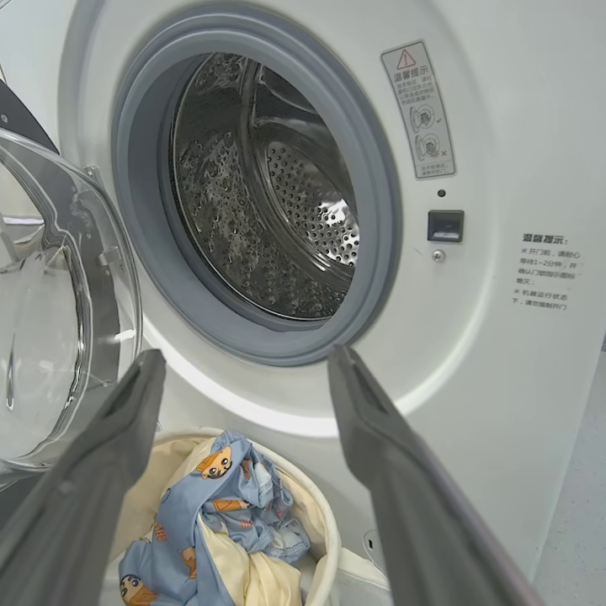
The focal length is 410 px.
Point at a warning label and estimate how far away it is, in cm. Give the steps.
Location: (406, 64)
Edges: (402, 47), (440, 175)
Apparent span = sqrt((440 - 402)^2 + (175 - 47)^2) = 134 px
True span ≈ 8.4 cm
Depth = focal length * true span / apparent span = 410 * 8.4 / 134 = 25.7 cm
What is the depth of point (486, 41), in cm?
21.4
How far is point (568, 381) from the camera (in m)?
0.265
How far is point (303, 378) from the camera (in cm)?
45.5
